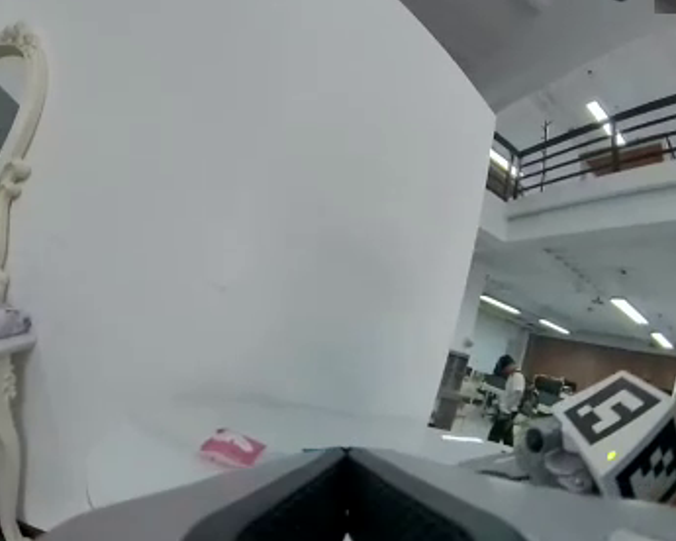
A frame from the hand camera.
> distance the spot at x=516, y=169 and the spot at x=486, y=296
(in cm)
~229.3 cm
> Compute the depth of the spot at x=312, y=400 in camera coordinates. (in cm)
~80.2 cm
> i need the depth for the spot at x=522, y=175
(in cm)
~333.4 cm
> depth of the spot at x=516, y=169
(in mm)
~3379 mm
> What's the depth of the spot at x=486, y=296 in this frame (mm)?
~4817 mm
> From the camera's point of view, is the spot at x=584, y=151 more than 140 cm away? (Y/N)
Y
